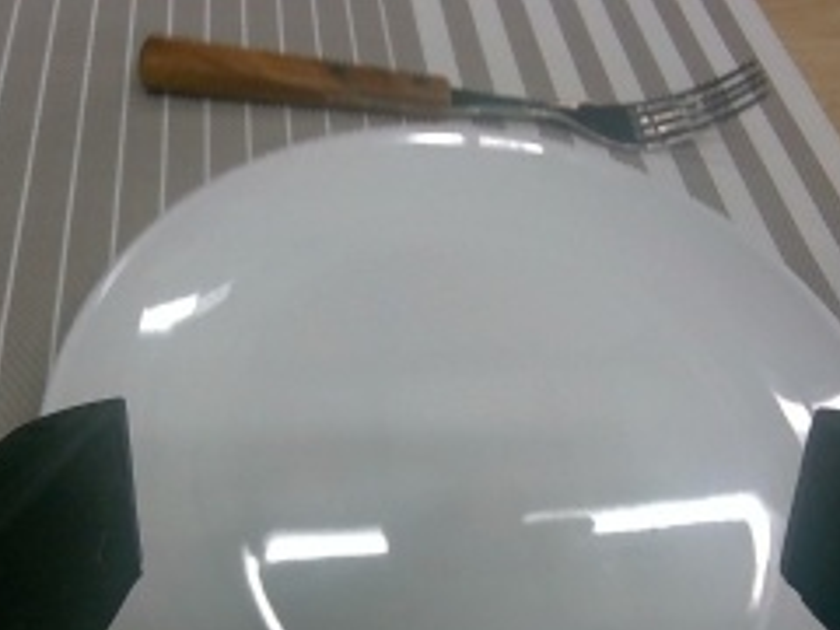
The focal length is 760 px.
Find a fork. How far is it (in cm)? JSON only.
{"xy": [187, 68], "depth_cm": 23.6}
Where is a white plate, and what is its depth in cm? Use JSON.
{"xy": [470, 372], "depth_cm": 20.1}
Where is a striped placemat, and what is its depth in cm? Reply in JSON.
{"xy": [75, 155], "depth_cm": 22.9}
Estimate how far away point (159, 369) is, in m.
0.182
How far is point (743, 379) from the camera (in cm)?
20.6
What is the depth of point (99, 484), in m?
0.087
